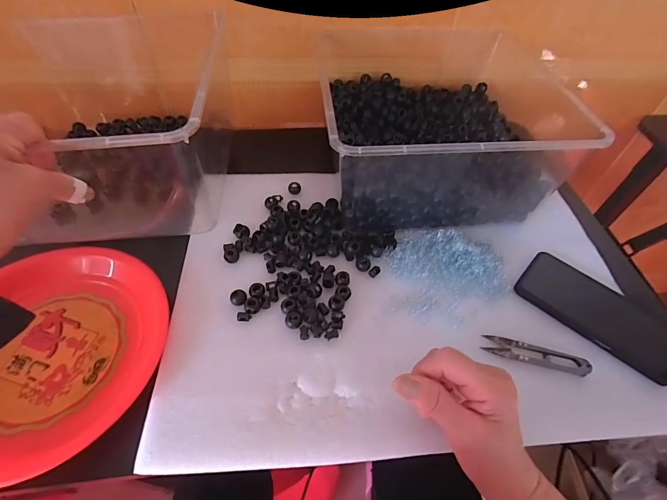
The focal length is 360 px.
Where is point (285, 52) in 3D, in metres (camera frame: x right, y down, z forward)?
(-0.073, -0.301, 0.546)

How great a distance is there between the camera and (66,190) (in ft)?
1.04

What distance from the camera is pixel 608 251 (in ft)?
1.48

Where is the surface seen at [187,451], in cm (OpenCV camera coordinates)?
(-12.5, 17.2, 30.7)

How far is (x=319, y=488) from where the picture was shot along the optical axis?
87.7cm

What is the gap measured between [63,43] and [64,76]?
46mm

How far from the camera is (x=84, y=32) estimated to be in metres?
0.50

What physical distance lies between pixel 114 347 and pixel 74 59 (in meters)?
0.44

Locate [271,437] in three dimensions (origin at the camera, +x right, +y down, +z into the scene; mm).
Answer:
(-55, 166, 318)

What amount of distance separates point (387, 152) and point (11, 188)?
0.993 feet

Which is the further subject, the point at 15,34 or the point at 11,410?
the point at 15,34

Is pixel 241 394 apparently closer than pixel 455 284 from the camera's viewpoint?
Yes

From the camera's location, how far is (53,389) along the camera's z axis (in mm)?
340

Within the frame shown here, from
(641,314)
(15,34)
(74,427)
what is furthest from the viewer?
(15,34)

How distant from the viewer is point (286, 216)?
1.544ft

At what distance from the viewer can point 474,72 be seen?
0.57 metres

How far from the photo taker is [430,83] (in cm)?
60.3

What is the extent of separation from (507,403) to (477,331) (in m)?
0.12

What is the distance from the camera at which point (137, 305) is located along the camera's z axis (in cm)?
38.6

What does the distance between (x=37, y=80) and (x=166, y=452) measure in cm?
56.8

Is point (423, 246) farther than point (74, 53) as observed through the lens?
No

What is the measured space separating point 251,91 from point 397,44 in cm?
23.9

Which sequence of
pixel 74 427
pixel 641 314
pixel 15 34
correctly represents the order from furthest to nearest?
pixel 15 34, pixel 641 314, pixel 74 427
